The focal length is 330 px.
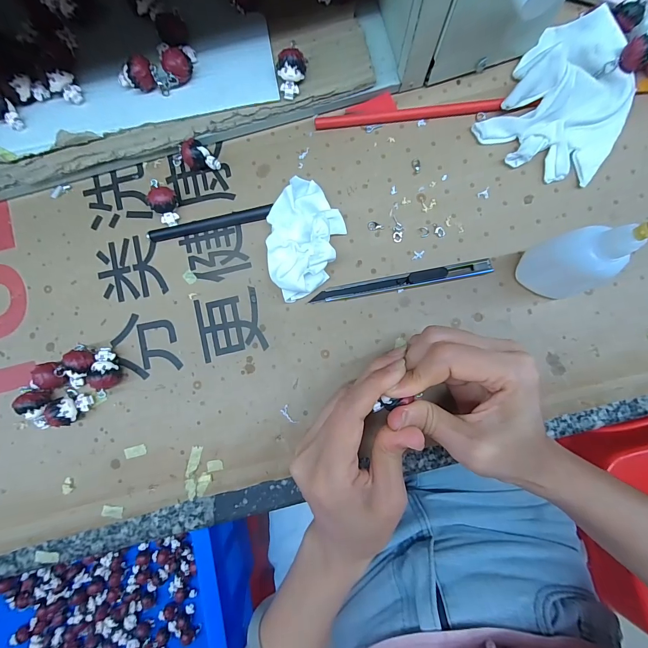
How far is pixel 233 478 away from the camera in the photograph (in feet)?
0.81

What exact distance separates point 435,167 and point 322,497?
9.67 inches

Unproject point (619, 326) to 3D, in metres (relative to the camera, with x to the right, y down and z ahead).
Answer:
(0.216, 0.002, 0.245)

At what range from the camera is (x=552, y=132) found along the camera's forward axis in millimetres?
248

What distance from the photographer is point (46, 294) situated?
262 millimetres

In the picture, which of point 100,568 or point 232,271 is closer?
point 232,271

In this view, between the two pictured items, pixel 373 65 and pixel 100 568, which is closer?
pixel 373 65

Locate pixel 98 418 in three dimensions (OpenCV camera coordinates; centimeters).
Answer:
(-17.0, 7.1, 25.2)

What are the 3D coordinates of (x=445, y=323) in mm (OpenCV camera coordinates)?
(91, 0, 250)

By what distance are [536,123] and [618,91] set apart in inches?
2.56

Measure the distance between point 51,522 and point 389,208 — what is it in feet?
1.15

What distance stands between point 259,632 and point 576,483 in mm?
246

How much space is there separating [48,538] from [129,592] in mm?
327

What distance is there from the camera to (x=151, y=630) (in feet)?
1.58

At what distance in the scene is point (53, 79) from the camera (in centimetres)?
23.8

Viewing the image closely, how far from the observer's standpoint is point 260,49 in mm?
252

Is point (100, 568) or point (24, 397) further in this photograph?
point (100, 568)

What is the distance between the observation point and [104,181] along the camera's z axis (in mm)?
269

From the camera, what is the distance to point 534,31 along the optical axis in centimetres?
24.7

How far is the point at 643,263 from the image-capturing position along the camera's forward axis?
247 millimetres

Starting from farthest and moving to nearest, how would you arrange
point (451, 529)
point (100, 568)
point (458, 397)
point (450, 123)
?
1. point (100, 568)
2. point (451, 529)
3. point (450, 123)
4. point (458, 397)

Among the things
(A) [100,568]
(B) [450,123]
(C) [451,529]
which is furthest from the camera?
(A) [100,568]

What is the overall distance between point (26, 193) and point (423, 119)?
1.030 feet
